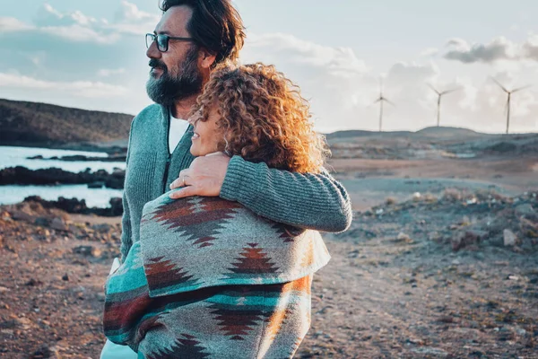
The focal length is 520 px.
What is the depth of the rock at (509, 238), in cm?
713.7
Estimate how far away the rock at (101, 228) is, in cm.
890.6
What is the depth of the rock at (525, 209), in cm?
825.8
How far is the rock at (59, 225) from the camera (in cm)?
813.3
